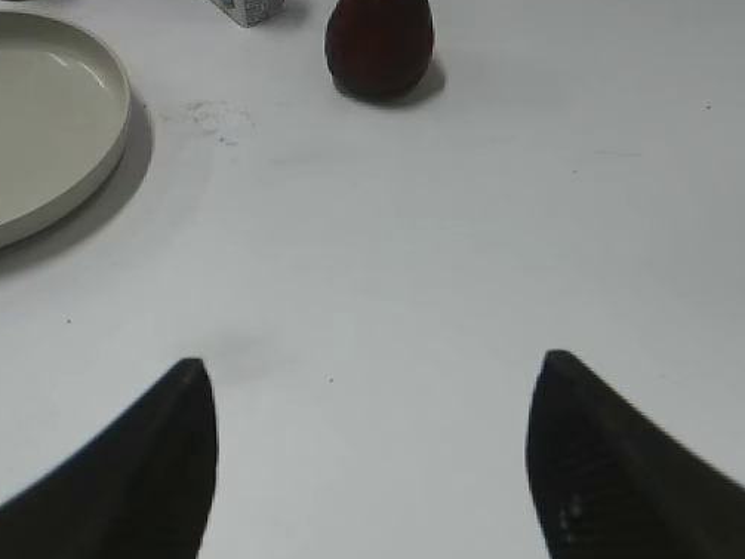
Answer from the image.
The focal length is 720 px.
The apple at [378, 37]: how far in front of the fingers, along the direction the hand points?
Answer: 38.3 centimeters.
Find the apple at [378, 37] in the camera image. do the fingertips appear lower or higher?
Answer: Lower.
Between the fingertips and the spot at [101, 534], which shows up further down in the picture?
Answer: The spot at [101, 534].
